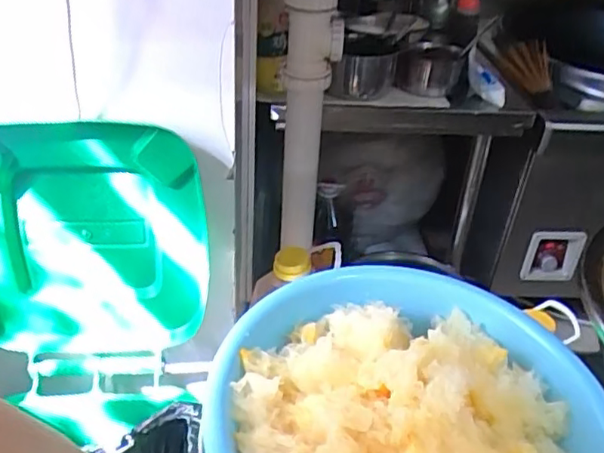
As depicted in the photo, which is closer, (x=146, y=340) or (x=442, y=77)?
(x=146, y=340)

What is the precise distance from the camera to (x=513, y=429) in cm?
54.1

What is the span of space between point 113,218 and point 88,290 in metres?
0.134

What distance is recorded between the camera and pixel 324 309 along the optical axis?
24.21 inches

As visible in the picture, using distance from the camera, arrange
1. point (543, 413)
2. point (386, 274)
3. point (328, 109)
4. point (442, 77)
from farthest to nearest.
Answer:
point (442, 77)
point (328, 109)
point (386, 274)
point (543, 413)

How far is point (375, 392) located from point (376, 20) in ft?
4.274

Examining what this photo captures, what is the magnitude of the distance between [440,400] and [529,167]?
126.5 centimetres

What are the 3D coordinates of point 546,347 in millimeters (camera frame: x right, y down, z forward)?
(235, 116, 591)

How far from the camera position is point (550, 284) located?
173.5cm

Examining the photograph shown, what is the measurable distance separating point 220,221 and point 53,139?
10.65 inches

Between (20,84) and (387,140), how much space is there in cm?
98.1

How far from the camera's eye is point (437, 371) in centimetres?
51.2

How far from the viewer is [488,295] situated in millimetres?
620

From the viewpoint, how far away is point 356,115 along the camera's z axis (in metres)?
1.279

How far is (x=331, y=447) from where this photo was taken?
46.5 centimetres

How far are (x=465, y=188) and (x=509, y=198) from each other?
0.123 metres

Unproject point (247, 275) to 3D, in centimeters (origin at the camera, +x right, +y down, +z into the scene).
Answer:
(-9.4, 8.5, 102.9)

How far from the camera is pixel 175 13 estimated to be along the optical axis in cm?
69.0

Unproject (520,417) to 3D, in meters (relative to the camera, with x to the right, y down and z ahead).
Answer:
(0.193, 0.169, 0.544)

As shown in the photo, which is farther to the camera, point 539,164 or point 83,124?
point 539,164

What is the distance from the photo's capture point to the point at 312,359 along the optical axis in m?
0.538

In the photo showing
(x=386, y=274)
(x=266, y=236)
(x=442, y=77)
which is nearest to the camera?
(x=386, y=274)

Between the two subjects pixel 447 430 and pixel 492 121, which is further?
pixel 492 121
